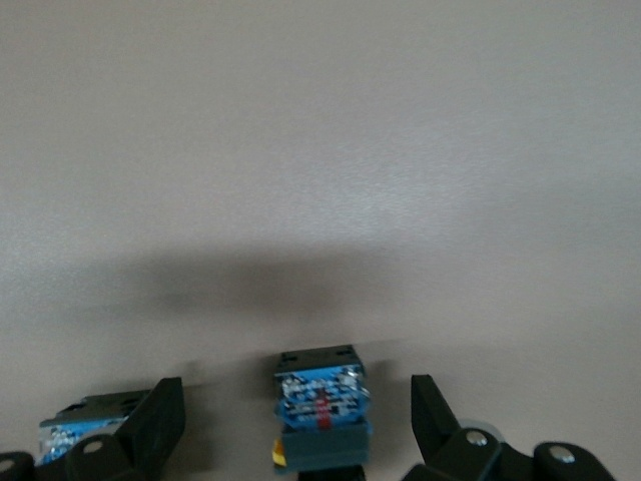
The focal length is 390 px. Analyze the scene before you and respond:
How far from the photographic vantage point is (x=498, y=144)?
0.171 metres

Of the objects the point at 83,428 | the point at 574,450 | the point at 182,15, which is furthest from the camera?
the point at 182,15

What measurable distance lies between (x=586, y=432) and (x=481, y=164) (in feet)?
0.424

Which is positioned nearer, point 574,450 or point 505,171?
point 574,450

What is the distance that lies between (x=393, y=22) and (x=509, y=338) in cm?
14.9

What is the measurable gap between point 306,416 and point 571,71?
0.186 meters

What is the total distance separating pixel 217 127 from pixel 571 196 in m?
0.160

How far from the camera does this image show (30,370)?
0.168 metres

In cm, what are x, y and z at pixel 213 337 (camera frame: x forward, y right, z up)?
(16.9, -4.8, -4.2)

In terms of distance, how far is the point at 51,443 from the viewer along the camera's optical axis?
0.476ft

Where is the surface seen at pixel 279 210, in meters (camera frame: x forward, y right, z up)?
(0.169, -0.019, 0.014)

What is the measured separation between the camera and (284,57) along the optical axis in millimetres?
169

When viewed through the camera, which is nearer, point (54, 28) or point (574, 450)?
point (574, 450)

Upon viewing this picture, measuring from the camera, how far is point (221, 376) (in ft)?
0.558

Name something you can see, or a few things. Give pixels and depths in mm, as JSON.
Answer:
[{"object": "yellow button", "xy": [279, 454], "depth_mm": 147}]

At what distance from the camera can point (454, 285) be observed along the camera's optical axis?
17.1cm

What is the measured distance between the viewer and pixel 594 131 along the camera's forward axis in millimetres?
172

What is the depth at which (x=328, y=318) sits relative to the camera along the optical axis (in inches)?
6.72
